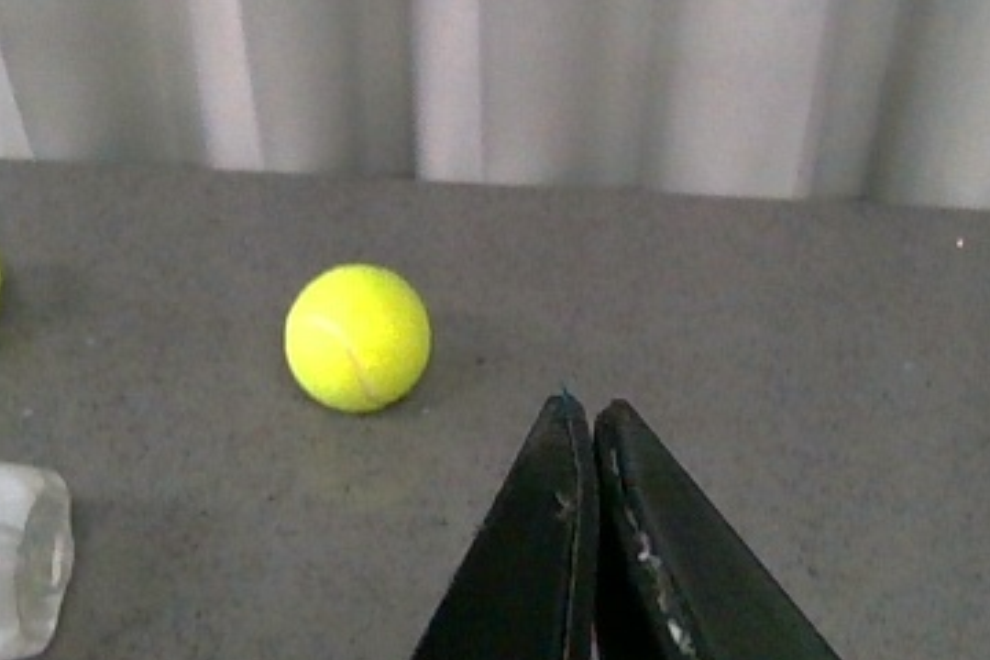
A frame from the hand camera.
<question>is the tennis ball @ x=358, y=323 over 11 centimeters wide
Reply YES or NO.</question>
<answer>NO.</answer>
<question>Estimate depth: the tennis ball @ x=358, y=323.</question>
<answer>The depth is 49.9 centimeters.</answer>
